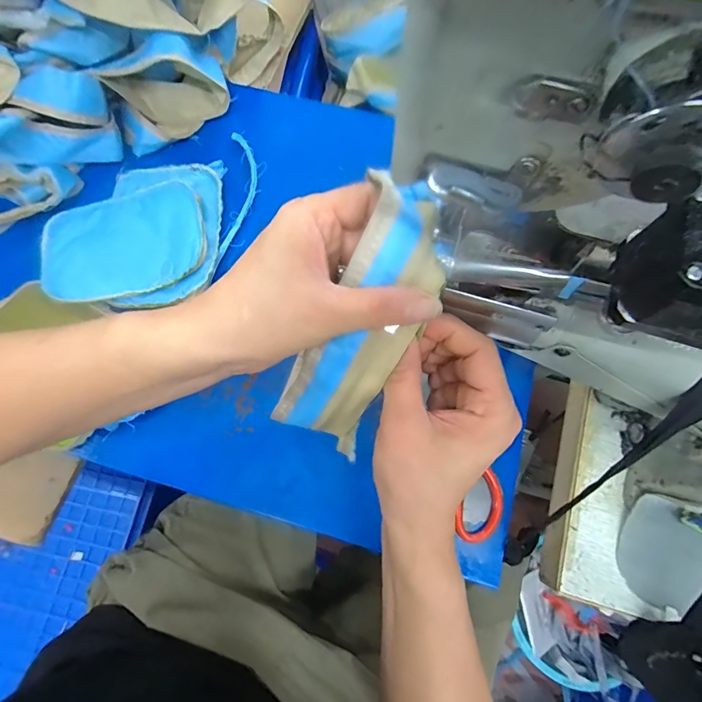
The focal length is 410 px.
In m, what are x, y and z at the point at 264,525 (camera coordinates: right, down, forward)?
(-0.100, 0.202, 0.472)

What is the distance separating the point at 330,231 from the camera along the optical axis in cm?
22.7

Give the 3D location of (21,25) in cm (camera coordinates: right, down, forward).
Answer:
(-36.2, -35.8, 44.9)

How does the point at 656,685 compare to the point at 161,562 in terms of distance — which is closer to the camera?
the point at 656,685

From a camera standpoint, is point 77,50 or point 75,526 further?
point 75,526

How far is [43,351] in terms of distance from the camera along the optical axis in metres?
0.21

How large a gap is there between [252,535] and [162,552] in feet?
0.33

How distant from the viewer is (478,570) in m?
0.42

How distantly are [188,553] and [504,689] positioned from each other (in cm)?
91.5

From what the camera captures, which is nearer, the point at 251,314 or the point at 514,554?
the point at 251,314

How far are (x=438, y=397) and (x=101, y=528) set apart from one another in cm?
73.2

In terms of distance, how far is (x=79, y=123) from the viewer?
0.49m

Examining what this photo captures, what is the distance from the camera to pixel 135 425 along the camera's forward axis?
1.490 feet

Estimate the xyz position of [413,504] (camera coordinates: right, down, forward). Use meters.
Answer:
(0.035, 0.087, 0.229)

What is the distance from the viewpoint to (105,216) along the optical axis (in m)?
0.52

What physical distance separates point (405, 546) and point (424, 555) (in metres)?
0.01

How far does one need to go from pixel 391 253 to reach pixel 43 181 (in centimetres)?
53.1

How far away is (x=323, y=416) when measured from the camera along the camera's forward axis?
0.27m

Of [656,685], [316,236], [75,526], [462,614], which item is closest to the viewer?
[316,236]

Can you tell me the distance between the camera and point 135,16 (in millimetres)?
493

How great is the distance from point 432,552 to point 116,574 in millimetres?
411

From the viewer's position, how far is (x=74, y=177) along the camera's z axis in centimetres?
53.7

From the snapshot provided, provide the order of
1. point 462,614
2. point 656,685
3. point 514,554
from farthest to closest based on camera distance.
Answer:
point 514,554
point 656,685
point 462,614
